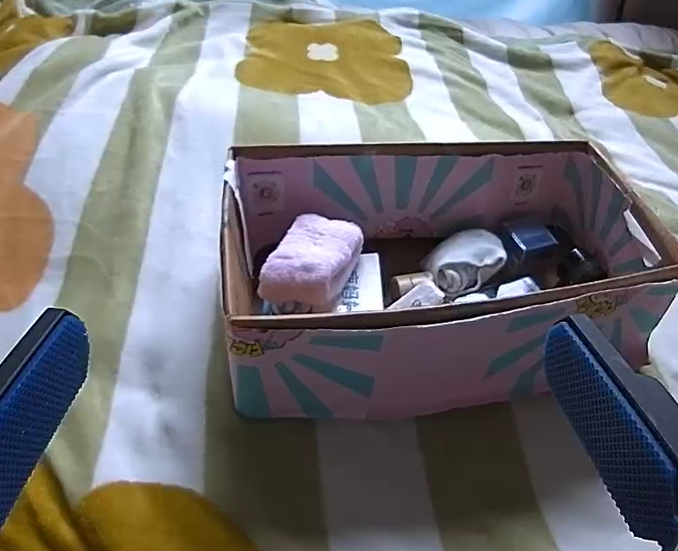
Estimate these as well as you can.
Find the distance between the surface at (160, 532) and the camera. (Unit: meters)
approximately 0.286m
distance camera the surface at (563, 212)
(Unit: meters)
approximately 0.486m
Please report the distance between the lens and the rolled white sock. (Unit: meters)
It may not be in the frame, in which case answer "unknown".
approximately 0.411m
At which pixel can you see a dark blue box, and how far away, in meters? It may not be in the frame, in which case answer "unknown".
(534, 243), 0.438m
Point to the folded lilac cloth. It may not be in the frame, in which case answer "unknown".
(309, 257)
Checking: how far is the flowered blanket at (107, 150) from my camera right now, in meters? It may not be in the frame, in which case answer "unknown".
approximately 0.492m
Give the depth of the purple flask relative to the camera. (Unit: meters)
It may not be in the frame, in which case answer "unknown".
unknown
